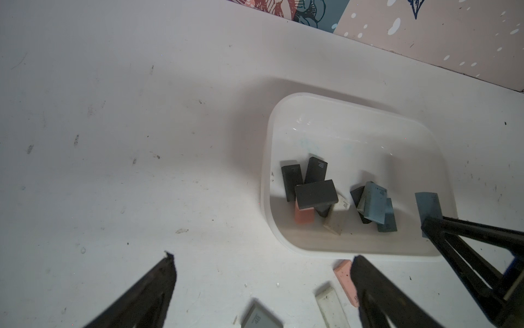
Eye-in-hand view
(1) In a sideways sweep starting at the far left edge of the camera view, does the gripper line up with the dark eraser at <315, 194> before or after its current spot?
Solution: After
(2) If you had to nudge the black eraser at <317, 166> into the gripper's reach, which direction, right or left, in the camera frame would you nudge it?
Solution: Left
